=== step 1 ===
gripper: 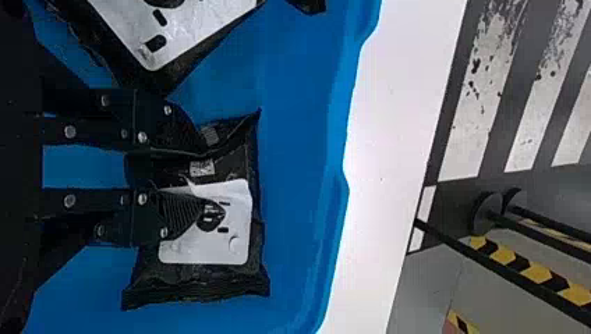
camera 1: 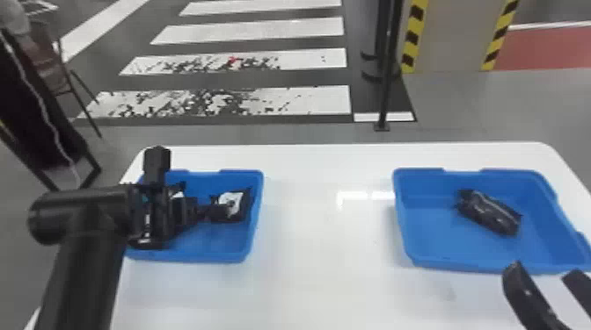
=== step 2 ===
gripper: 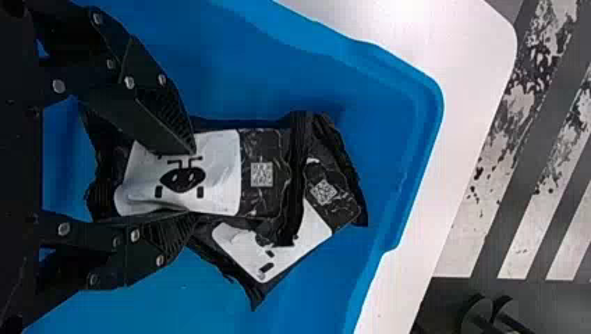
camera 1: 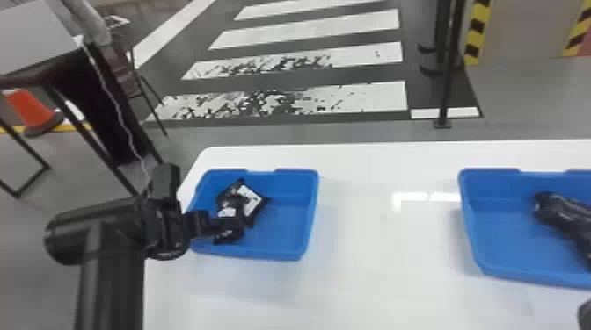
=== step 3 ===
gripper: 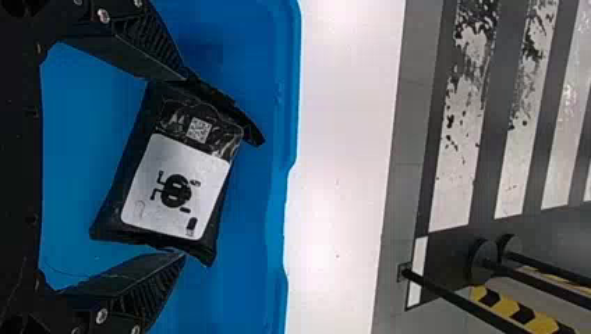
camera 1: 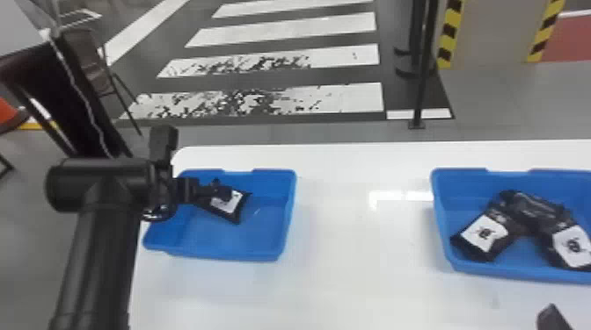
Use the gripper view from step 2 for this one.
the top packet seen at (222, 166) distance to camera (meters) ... 0.16
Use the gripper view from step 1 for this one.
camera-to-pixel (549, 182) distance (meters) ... 2.28
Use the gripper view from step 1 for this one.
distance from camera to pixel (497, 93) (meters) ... 1.62
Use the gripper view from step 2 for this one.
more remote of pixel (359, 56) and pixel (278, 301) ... pixel (278, 301)
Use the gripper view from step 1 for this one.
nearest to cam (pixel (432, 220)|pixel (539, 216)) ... pixel (432, 220)
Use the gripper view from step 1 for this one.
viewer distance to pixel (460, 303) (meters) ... 2.15
